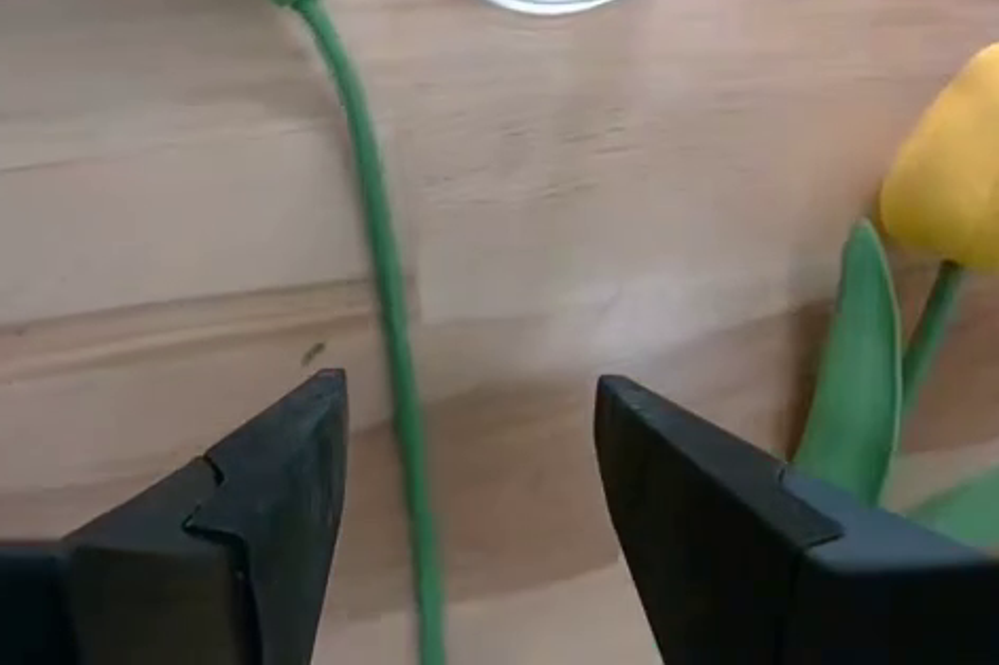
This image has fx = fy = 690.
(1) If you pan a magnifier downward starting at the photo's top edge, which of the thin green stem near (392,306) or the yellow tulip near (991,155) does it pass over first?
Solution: the yellow tulip
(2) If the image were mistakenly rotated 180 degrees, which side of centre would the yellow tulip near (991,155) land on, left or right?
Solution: left
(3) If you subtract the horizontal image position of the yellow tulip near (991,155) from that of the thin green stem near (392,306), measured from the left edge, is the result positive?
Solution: no
